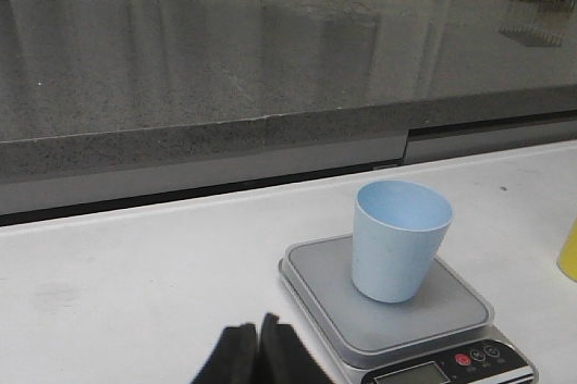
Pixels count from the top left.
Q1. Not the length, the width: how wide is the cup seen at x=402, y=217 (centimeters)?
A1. 6.5 cm, roughly.

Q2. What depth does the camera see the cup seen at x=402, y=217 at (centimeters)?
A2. I'd estimate 45.9 cm.

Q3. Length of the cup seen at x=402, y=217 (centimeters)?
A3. My estimate is 10.1 cm.

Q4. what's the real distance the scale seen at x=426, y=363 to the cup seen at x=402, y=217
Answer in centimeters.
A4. Just about 12.3 cm.

